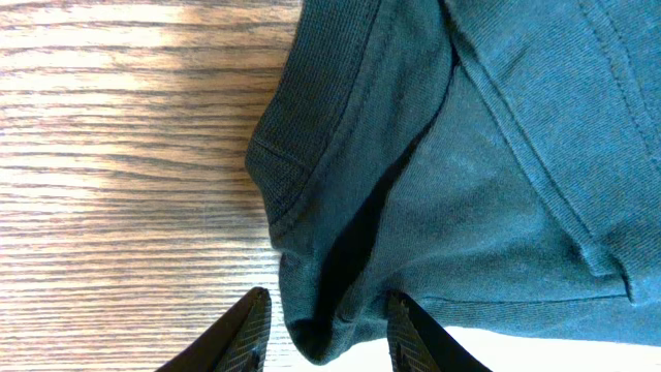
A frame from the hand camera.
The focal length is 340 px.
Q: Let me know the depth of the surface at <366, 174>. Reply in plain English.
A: 10.2 centimeters from the camera.
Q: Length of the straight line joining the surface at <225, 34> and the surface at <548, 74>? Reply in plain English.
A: Just about 8.9 centimeters.
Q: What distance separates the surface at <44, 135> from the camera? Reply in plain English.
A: The depth is 9.8 centimeters.
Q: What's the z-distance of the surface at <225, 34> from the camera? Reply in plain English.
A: Roughly 8.9 centimeters.
